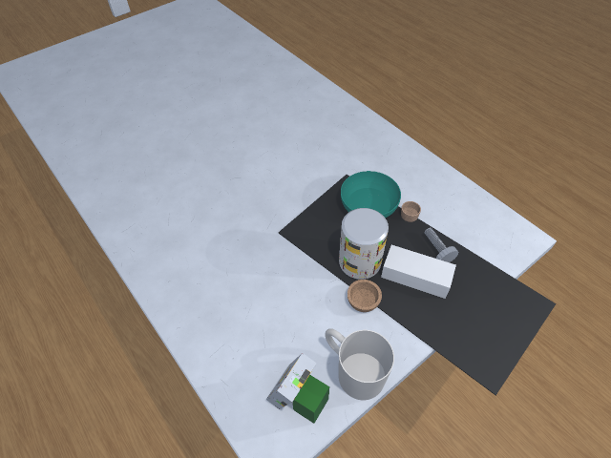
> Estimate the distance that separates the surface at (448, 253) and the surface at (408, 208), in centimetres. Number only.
13.7
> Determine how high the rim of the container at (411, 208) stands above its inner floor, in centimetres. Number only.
1.5
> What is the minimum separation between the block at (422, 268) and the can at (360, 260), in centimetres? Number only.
0.7
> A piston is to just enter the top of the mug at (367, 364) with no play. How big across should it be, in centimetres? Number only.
7.3
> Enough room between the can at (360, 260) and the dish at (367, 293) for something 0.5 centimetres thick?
Yep.
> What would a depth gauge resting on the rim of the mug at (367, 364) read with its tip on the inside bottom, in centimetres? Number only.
7.6
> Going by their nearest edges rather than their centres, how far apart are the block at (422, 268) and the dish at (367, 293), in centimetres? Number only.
2.7
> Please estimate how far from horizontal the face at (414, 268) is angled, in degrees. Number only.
0
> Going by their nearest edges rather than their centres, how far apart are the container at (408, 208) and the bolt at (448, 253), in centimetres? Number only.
3.8
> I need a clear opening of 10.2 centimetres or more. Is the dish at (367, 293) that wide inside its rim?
Nope.
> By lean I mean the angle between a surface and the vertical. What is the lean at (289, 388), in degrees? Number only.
72
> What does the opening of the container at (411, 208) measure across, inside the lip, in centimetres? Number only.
3.3
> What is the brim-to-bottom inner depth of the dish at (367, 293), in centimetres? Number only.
1.7
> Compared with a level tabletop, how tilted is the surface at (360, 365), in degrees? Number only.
0
